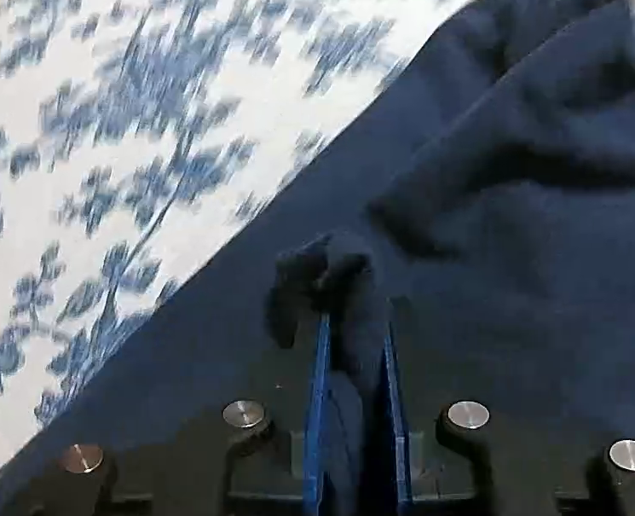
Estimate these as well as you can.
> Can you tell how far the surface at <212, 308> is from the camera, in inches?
5.3 in.
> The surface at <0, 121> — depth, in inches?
8.1 in.
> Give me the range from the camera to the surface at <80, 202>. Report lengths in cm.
18.1 cm.
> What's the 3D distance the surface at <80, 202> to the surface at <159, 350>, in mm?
82 mm.
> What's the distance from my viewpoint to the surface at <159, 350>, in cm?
12.8 cm.
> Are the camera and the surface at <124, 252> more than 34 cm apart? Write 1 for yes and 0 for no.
0
